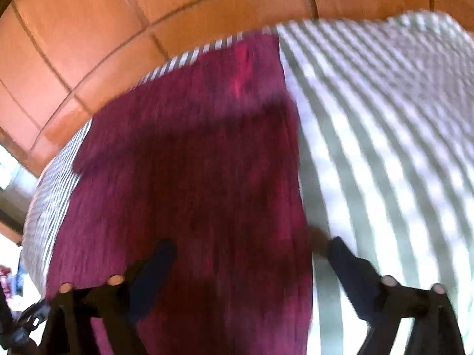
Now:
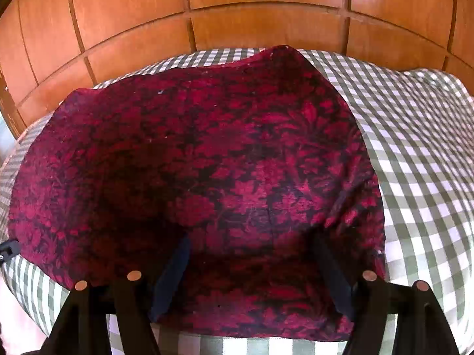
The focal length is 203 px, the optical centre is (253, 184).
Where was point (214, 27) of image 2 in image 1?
[177, 32]
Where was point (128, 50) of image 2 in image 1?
[110, 78]
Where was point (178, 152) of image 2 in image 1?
moved
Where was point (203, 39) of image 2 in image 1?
[172, 47]
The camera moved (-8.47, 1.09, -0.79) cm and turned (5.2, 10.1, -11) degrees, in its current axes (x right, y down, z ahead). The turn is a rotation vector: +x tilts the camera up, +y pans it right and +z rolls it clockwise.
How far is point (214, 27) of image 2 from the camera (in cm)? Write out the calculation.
Match in image 1: (177, 32)
Lens distortion: too large to triangulate
Depth ~ 38.5 cm
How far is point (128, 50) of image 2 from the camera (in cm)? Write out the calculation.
Match in image 1: (110, 78)
Lens distortion: too large to triangulate
Depth ~ 40.2 cm
